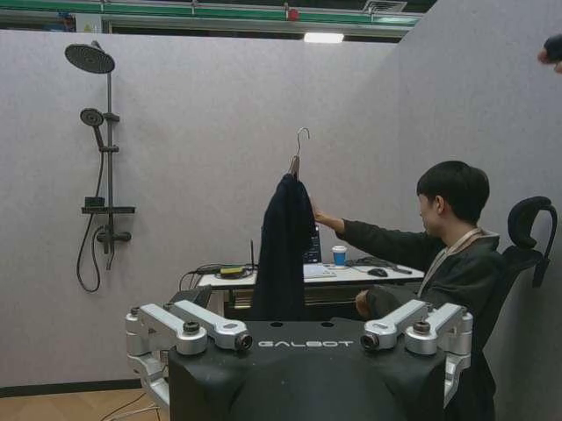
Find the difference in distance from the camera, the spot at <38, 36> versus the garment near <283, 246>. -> 117 cm
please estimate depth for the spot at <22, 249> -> 203 cm
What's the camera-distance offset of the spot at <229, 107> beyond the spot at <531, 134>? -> 92 cm
